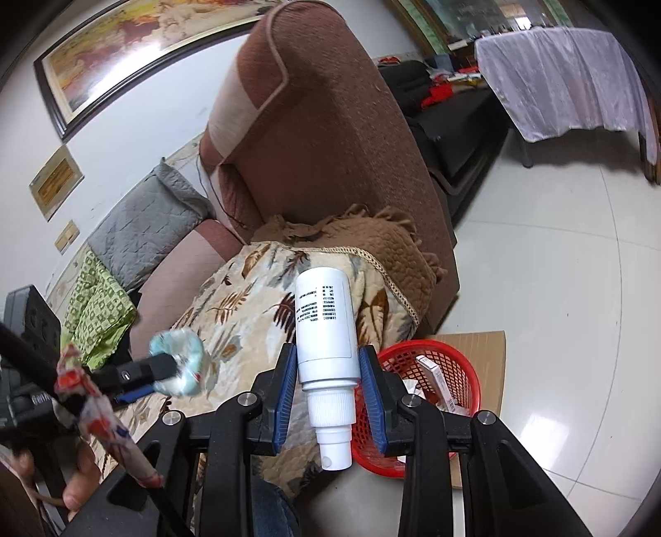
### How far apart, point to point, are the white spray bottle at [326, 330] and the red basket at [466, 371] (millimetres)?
276

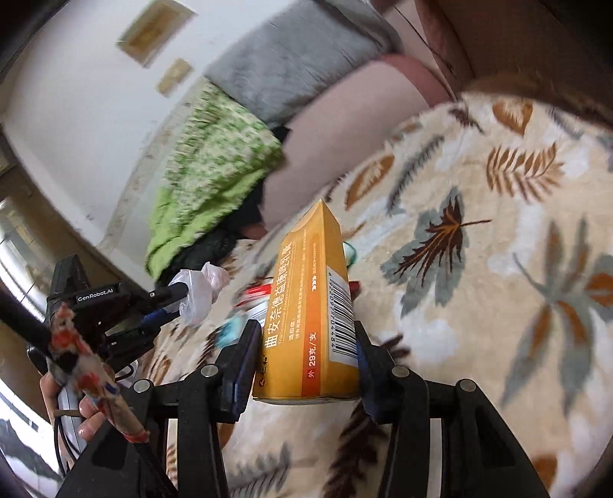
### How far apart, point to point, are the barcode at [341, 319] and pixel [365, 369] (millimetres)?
24

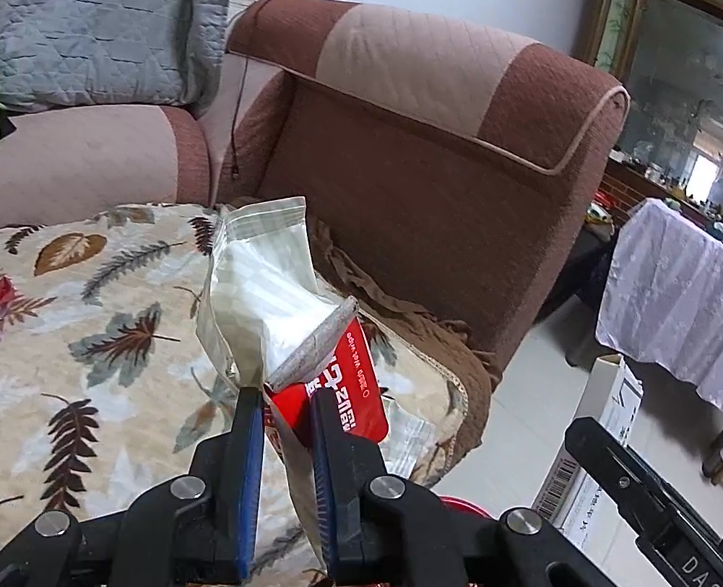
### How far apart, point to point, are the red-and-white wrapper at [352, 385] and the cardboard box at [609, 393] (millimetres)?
123

